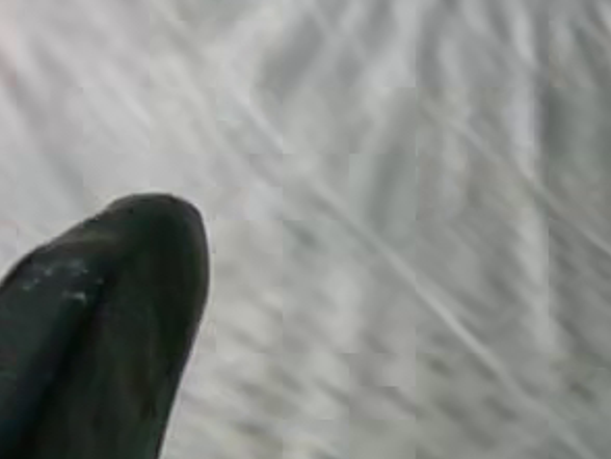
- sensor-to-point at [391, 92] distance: 45.1 centimeters
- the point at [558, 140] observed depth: 43.5 centimeters
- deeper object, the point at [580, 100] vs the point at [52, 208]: the point at [580, 100]
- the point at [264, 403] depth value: 27.8 centimeters
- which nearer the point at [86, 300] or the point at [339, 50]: the point at [86, 300]
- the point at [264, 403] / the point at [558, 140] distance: 23.9 centimeters
